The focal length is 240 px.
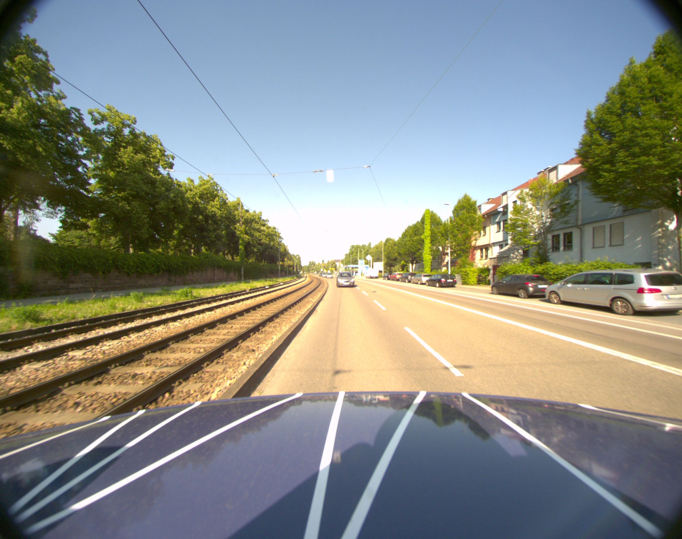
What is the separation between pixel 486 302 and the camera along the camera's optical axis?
1401 cm

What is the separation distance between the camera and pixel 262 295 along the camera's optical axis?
1609 cm

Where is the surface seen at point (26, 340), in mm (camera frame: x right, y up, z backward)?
(-7551, -1631, -5730)

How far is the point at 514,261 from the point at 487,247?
929 centimetres

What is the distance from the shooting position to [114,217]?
18.7m

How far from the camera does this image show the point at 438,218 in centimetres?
4047

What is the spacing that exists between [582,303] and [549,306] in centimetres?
217

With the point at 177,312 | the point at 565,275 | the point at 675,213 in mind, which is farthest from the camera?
the point at 565,275

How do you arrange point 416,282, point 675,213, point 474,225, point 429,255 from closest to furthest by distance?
point 675,213 < point 474,225 < point 416,282 < point 429,255

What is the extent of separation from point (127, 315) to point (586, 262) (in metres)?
27.9

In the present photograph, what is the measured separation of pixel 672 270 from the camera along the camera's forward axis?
539 inches

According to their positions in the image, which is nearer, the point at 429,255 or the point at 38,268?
the point at 38,268

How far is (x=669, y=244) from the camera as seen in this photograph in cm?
1367

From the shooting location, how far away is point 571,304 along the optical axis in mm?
11148

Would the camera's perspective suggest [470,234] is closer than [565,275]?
No

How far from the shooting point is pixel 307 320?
8.21 metres

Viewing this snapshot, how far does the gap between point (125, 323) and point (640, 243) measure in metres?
26.4

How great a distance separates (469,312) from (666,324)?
628cm

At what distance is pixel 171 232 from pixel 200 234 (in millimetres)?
9474

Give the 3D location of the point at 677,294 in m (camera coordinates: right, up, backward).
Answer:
(11.59, -0.76, -8.27)

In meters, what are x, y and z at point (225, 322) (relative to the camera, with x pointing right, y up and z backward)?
(-3.80, -1.64, -7.82)

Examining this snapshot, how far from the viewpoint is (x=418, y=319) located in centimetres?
847

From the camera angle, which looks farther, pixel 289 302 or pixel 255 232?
pixel 255 232
